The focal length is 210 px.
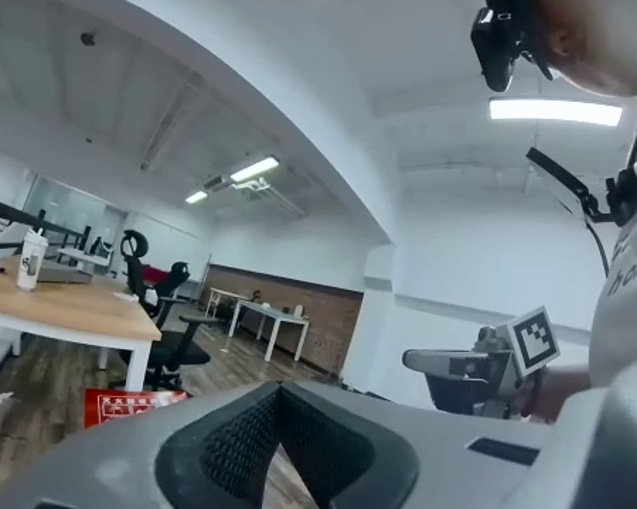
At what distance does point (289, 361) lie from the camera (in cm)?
324.3

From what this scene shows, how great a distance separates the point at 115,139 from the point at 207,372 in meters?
5.784

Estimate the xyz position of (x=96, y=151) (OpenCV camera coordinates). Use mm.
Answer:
(-5507, -2904, 3507)

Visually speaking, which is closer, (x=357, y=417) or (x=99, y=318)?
(x=357, y=417)

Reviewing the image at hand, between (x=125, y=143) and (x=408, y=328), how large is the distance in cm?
692.5

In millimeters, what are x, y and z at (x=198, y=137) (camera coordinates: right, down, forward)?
(-2158, -2291, 3430)

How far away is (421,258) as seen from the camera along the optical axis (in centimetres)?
289.1

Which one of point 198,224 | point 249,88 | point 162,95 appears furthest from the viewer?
point 198,224

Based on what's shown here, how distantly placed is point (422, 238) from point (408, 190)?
2.767 ft

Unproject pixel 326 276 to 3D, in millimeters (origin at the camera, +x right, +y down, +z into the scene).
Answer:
(139, 374, 3690)

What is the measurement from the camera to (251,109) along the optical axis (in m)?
1.290

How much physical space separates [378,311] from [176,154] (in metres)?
5.160

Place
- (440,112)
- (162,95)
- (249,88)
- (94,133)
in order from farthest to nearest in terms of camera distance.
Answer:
(94,133) > (162,95) > (440,112) > (249,88)

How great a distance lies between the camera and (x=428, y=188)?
3.143 metres

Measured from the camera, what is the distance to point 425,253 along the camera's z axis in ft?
9.444

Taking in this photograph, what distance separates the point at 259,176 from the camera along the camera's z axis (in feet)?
11.698

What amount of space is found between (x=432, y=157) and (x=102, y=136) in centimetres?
692.3

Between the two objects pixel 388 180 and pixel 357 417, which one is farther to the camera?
pixel 388 180

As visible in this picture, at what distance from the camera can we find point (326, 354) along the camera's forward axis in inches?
127.28

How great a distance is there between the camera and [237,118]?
9.509 ft

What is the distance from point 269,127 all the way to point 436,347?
9.692ft

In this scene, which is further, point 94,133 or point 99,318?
point 94,133

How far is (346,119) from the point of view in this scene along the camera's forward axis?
6.410 ft
